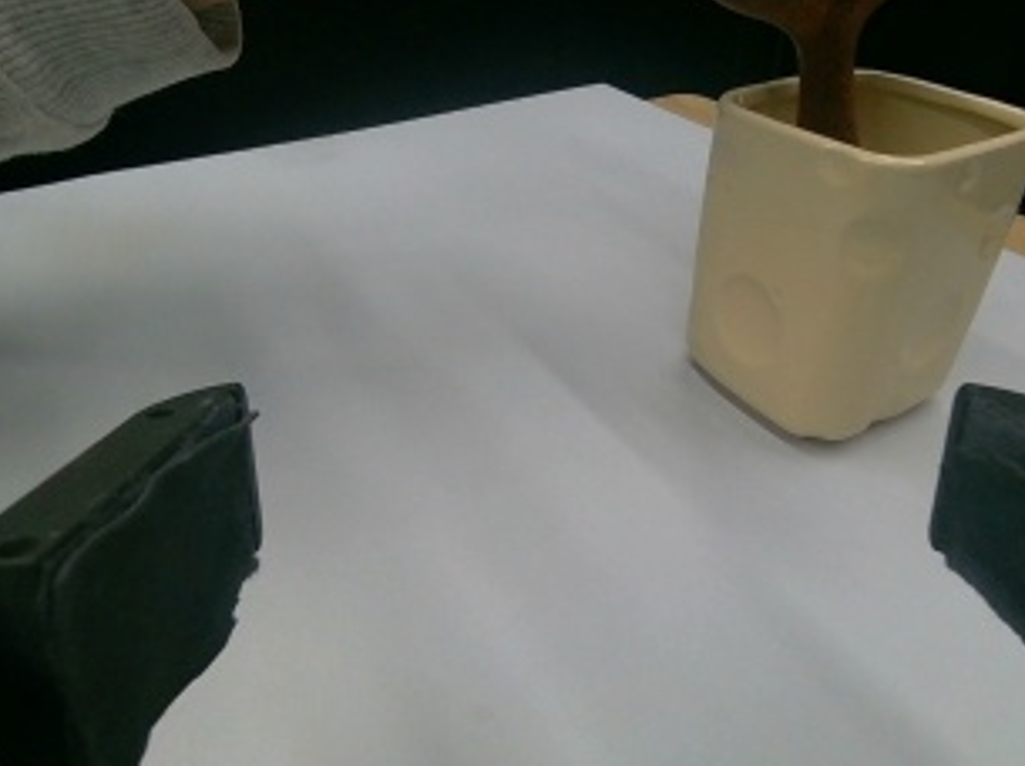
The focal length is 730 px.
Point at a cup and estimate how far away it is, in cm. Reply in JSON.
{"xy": [848, 263], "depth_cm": 21.8}
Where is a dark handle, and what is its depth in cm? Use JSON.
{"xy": [828, 62], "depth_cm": 23.3}
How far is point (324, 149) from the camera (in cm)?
51.8
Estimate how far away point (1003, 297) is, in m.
0.352
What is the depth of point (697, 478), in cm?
25.4
